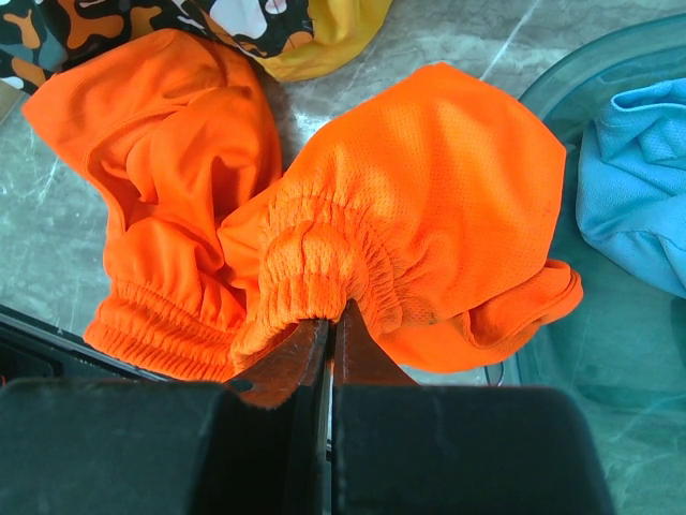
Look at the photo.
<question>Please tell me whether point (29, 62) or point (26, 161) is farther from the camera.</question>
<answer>point (26, 161)</answer>
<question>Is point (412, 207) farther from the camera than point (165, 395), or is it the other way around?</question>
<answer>point (412, 207)</answer>
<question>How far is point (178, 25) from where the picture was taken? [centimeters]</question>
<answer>31.0 cm</answer>
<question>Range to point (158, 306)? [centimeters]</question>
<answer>26.7 cm</answer>
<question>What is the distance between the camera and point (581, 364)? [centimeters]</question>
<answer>28.1 cm</answer>
